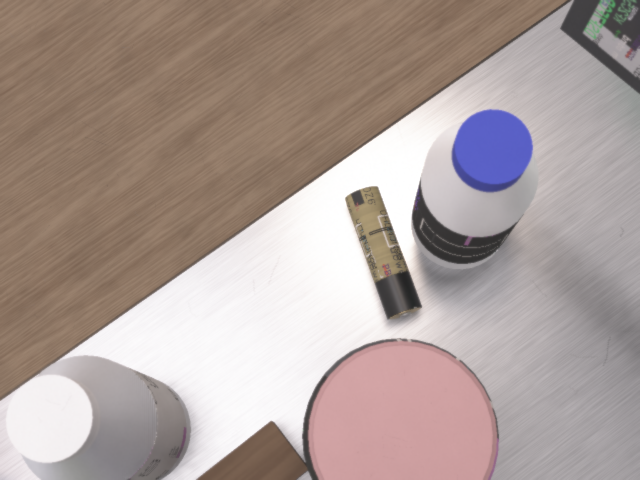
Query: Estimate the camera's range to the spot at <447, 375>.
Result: Around 16.6 inches.
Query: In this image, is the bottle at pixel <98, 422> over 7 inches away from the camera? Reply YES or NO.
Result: YES.
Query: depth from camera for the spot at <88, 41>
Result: Around 55.8 inches.
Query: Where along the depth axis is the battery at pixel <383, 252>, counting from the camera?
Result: Around 20.3 inches.
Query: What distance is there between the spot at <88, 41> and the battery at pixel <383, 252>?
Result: Around 39.4 inches.
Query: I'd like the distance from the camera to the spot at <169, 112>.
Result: Around 54.8 inches.
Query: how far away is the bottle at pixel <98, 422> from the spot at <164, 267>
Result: Around 38.7 inches.
